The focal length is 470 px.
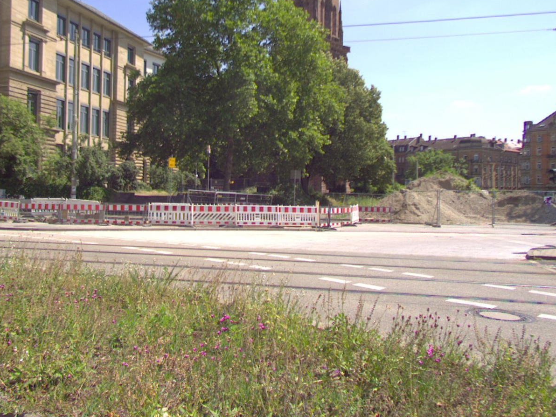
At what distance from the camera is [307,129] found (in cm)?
3632

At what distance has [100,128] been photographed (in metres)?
47.8

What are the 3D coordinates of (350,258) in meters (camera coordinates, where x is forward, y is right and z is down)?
(11.78, 1.71, 1.18)

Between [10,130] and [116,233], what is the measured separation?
58.5ft

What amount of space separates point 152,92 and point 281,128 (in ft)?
33.4

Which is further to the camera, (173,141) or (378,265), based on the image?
(173,141)

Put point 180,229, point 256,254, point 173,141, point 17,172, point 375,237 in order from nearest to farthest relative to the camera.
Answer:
point 256,254
point 375,237
point 180,229
point 17,172
point 173,141

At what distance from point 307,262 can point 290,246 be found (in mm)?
3320

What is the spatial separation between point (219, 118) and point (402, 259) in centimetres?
3005

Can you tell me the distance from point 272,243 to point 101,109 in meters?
39.4

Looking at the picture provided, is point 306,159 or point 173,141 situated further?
point 306,159

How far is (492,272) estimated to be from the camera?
10.4 metres

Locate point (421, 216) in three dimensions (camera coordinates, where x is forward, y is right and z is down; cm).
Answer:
(3287, 942, 44)

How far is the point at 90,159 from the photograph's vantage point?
28.1 m

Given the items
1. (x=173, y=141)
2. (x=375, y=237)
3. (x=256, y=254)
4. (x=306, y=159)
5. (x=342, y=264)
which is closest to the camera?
(x=342, y=264)

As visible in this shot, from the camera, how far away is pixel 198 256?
11.1 metres

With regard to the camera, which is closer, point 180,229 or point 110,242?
point 110,242

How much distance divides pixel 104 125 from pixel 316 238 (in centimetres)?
3849

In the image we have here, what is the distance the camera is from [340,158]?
46363mm

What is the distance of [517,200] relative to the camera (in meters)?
37.5

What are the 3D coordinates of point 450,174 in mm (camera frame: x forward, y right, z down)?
(46502, 15993, -3233)

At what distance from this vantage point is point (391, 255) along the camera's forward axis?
12.5 m

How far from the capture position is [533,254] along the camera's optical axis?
503 inches
